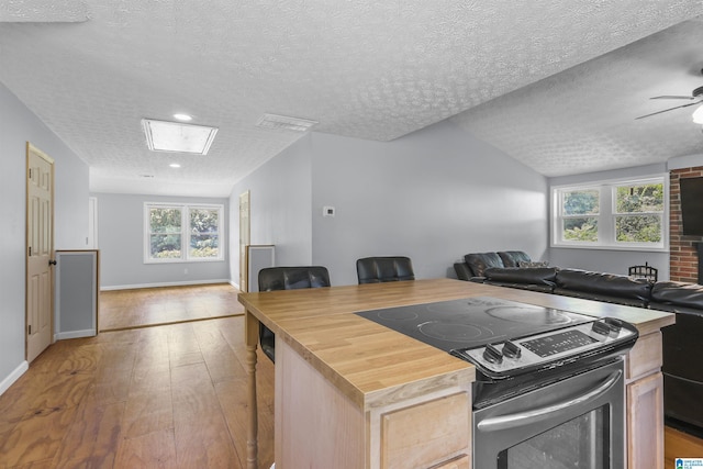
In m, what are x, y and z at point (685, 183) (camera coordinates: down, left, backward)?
(-0.69, -4.55, -4.76)

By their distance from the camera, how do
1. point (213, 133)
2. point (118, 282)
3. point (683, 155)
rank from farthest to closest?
point (118, 282)
point (683, 155)
point (213, 133)

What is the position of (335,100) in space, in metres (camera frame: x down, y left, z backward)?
(-1.16, 0.14, -3.03)

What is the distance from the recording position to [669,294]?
6.36ft

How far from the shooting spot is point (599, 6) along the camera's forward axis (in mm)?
1770

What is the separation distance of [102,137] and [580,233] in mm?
7409

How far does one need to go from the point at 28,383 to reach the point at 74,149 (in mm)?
3173

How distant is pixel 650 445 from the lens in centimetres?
136

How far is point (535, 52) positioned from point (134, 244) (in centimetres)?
813

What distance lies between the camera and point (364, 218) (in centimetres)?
432

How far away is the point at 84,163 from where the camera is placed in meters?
5.21

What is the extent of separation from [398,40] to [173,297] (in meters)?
6.20

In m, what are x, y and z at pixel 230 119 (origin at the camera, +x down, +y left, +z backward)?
(-1.15, 1.21, -3.49)

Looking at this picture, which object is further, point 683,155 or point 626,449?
point 683,155

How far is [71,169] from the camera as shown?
15.1ft

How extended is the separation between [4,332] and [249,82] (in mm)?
2601

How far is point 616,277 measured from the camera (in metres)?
2.26

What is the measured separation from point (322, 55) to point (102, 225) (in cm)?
723

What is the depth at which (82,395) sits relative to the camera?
2482mm

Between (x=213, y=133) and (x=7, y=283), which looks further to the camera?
(x=213, y=133)

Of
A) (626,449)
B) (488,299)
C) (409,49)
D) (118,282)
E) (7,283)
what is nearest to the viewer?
(626,449)

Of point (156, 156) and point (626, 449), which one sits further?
point (156, 156)

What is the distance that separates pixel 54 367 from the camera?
9.87ft
